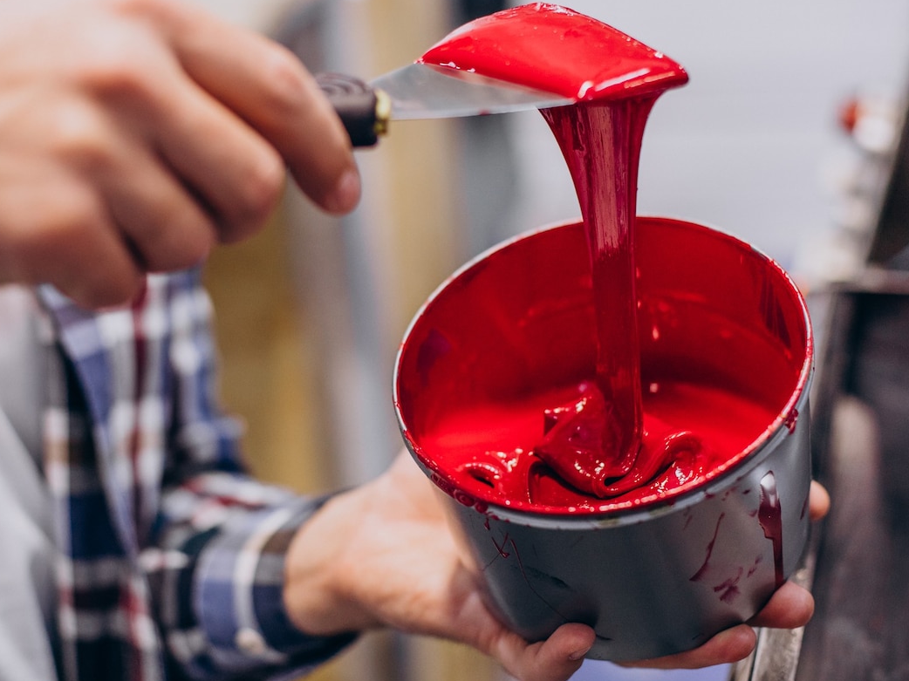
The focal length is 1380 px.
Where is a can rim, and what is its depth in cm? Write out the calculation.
Position in the image: (637, 507)
Opposite edges: (406, 439), (807, 392)
Span in pixels = √((807 - 406)² + (439 - 392)²) = 404 px
Physical span ≈ 11.6 cm
Distance = focal length · physical span / span in pixels = 1380 · 11.6 / 404 = 39.6 cm
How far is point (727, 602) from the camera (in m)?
0.427
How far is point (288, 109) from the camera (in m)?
0.399
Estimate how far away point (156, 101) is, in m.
0.378
